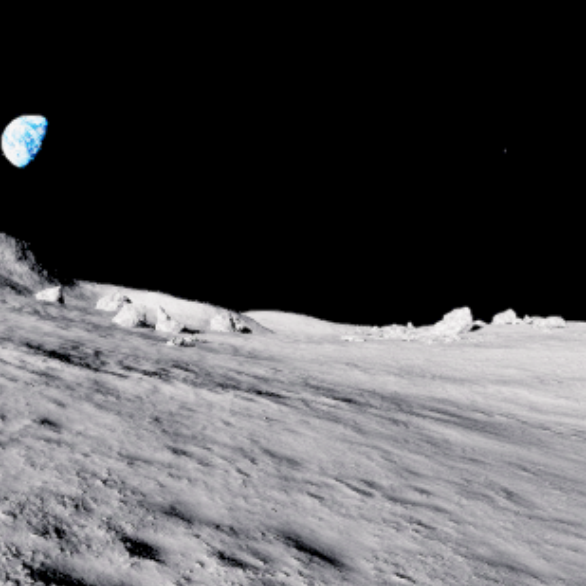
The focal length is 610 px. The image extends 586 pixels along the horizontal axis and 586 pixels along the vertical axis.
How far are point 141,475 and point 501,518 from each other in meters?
5.53

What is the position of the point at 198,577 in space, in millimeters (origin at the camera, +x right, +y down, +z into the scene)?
(-867, 2606, 5285)

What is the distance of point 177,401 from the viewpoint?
14776mm

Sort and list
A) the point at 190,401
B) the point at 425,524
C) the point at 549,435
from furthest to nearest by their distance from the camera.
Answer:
the point at 549,435
the point at 190,401
the point at 425,524

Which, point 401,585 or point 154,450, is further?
point 154,450

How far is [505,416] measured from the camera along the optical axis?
79.3 feet

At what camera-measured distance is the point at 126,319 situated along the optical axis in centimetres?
5340

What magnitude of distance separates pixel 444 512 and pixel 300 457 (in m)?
2.87

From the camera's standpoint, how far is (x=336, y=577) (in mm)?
5902

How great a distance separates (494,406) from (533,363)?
17769 millimetres

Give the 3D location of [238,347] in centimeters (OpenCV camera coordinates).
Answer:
(-425, 445, 4540)

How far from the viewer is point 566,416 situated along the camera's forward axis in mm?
26731

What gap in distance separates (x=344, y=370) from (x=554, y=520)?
2679 centimetres

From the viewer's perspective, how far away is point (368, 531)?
24.7 feet

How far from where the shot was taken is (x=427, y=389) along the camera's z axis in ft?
102

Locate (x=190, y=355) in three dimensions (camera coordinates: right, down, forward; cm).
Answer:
(-553, 355, 3199)

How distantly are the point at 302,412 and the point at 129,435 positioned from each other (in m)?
7.05

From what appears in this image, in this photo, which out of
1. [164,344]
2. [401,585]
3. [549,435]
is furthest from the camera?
[164,344]

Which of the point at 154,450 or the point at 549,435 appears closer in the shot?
the point at 154,450

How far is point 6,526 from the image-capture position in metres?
5.57

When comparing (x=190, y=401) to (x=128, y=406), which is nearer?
(x=128, y=406)

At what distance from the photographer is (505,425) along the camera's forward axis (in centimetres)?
2116

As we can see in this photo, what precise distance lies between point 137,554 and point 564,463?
12975 millimetres
